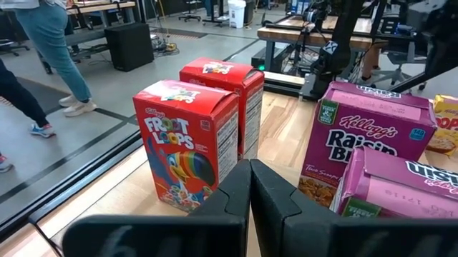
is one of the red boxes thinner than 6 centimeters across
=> no
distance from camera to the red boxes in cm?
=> ~17.3 centimeters
